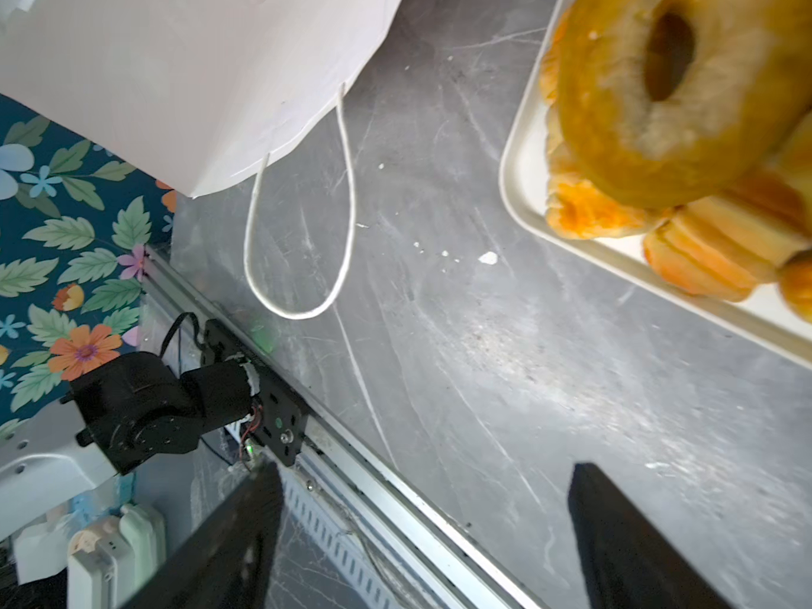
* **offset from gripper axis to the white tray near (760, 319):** right by 16.4 cm, then down by 2.4 cm
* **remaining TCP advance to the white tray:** 9.5 cm
